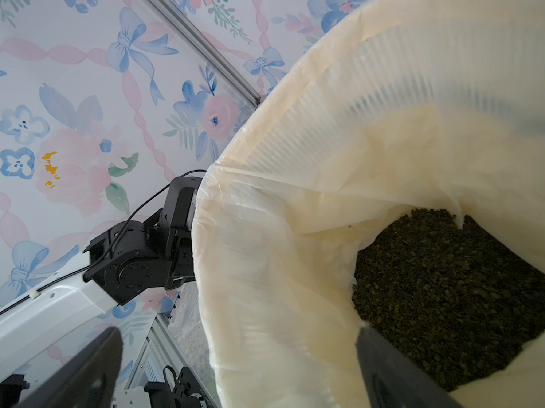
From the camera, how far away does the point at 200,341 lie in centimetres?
58.3

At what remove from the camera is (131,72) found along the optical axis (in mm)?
570

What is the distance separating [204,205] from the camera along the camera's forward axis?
23.0 centimetres

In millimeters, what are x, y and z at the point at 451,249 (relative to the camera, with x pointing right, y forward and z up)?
(225, 343, -54)

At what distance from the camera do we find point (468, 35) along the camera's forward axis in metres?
0.165

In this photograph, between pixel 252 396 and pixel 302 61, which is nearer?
pixel 252 396

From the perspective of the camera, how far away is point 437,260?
1.111 ft

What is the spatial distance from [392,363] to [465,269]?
312 millimetres

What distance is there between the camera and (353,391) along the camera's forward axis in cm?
22.2

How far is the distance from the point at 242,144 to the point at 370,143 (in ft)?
0.475

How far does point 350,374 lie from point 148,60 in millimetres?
726

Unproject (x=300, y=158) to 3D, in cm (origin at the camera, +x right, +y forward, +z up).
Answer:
(2.7, 26.3, 4.5)

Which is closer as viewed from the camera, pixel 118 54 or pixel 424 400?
pixel 424 400

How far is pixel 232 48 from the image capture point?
66.8 cm

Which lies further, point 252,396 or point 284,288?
point 284,288

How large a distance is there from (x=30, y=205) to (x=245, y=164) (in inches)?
21.25

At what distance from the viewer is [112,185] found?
57.4 centimetres

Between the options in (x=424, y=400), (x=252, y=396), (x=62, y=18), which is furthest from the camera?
(x=62, y=18)

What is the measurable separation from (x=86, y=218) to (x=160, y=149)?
24.8cm

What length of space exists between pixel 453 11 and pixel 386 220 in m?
0.264

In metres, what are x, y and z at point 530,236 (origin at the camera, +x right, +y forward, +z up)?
(0.237, 0.261, -0.028)

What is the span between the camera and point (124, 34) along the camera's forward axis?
0.547 meters

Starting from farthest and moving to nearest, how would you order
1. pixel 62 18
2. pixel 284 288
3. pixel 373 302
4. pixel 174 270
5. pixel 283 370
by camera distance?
pixel 62 18, pixel 373 302, pixel 174 270, pixel 284 288, pixel 283 370
